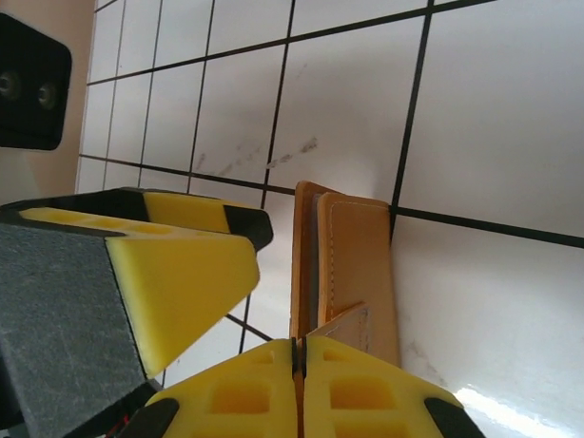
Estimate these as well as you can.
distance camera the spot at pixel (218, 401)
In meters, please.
0.070 meters
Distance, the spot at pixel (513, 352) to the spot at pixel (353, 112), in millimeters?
141 millimeters
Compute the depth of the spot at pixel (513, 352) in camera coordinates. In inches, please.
6.0 inches
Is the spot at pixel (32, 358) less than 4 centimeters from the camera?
Nope
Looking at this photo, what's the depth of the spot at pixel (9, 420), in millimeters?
100 millimeters
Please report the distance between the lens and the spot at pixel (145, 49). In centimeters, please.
40.5 centimeters
